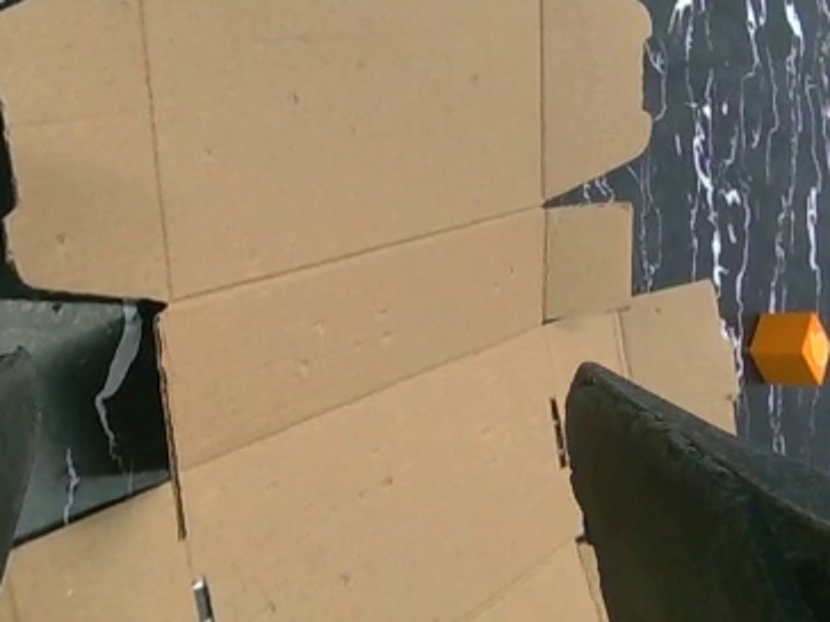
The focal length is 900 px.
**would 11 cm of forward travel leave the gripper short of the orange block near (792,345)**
yes

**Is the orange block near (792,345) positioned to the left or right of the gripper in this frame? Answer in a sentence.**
Compared with the jaws, the orange block near (792,345) is off to the right.

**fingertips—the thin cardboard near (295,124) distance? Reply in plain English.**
Straight-line range from the fingertips to the thin cardboard near (295,124): 0.121 m.

